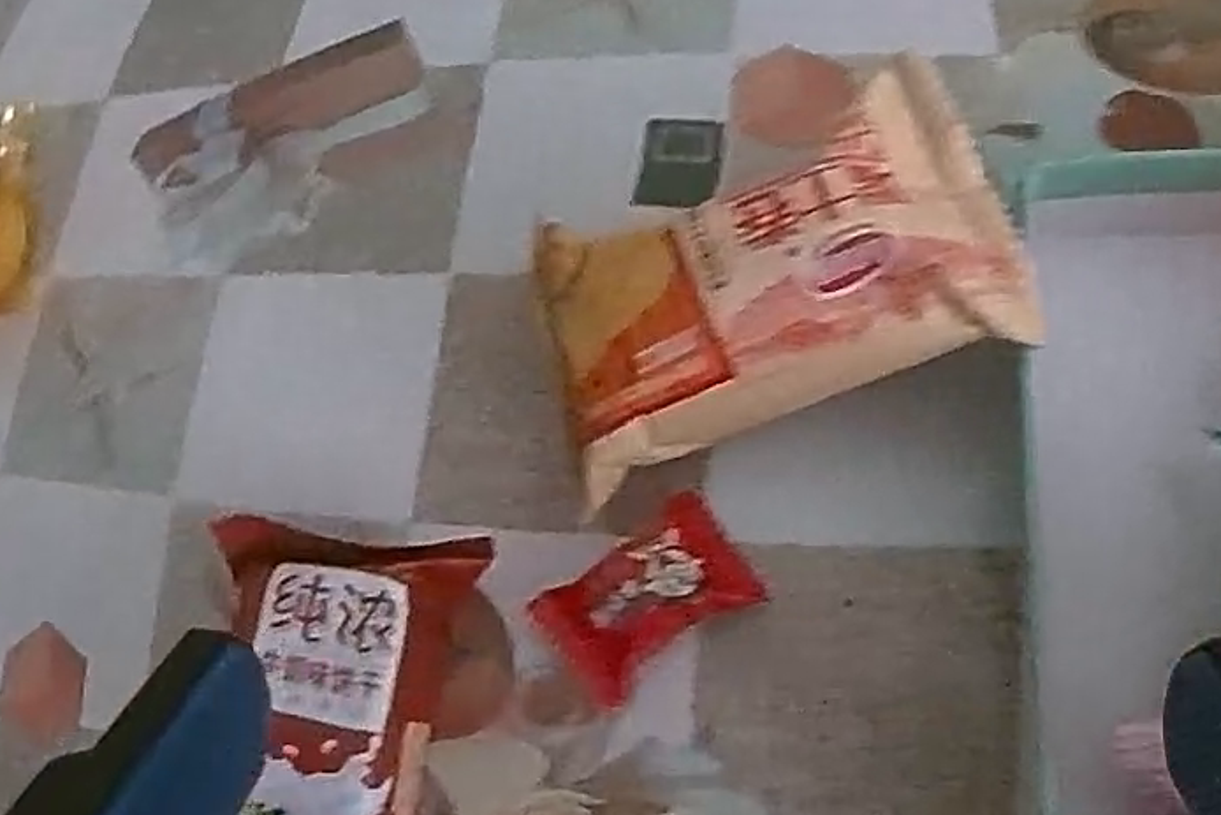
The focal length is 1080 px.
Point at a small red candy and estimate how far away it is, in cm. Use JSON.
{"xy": [646, 597], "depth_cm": 20.5}
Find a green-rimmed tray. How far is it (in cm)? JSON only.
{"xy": [1052, 668], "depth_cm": 20.1}
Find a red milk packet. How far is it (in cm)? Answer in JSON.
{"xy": [338, 694], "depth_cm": 19.6}
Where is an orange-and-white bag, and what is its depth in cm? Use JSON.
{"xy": [778, 298], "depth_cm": 19.8}
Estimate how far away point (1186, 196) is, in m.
0.222
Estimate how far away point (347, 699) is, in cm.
19.6
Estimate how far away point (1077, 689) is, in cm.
19.9
